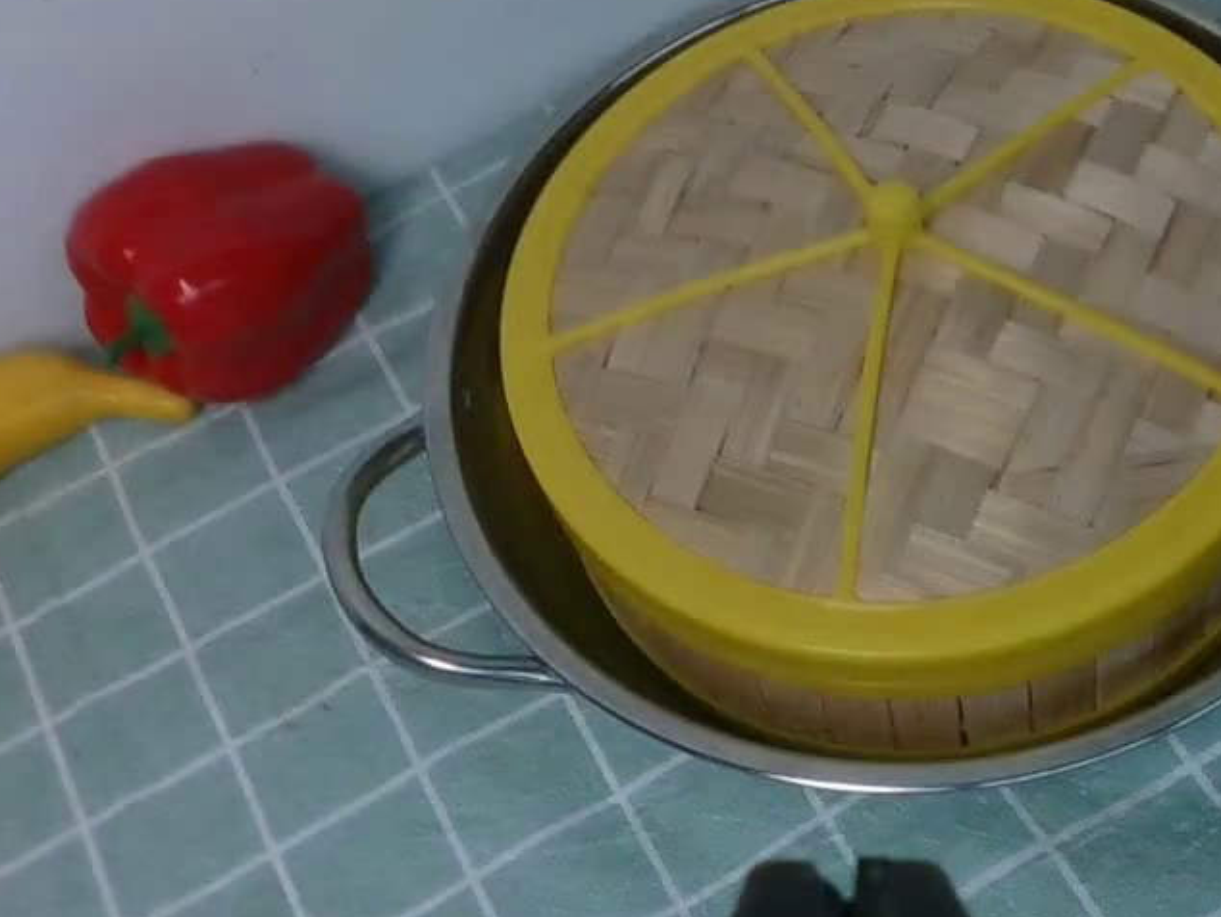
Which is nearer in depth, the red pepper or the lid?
The lid

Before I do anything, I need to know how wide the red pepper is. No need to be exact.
Approx. 9 centimetres

